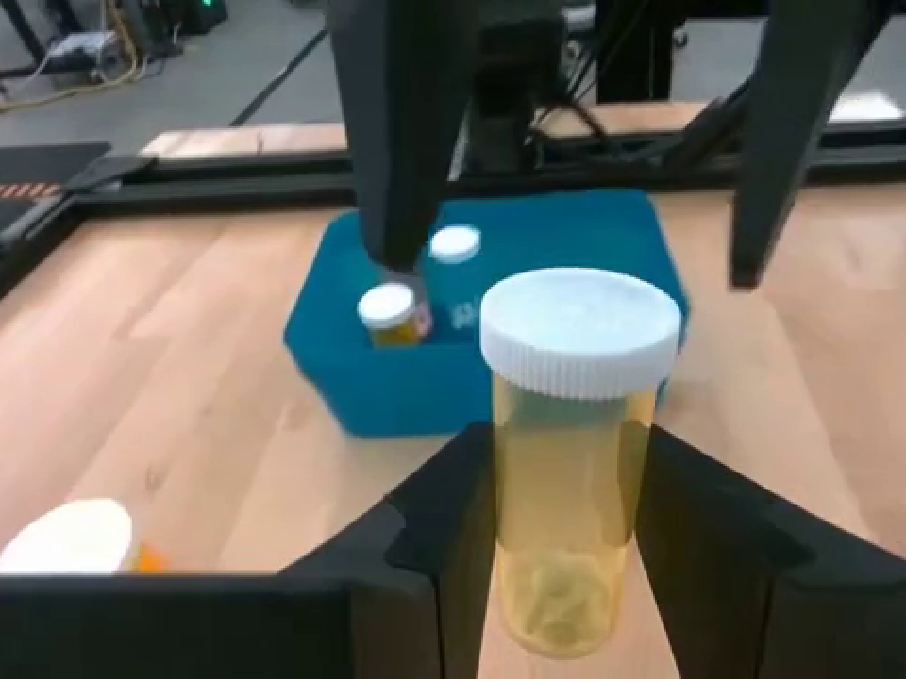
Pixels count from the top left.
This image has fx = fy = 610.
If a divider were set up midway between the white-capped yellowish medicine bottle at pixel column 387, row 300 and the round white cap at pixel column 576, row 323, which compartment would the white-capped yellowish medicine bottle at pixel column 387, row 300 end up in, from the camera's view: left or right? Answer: left
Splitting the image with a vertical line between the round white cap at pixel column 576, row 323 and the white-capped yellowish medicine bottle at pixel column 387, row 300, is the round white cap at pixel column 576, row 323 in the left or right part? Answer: right
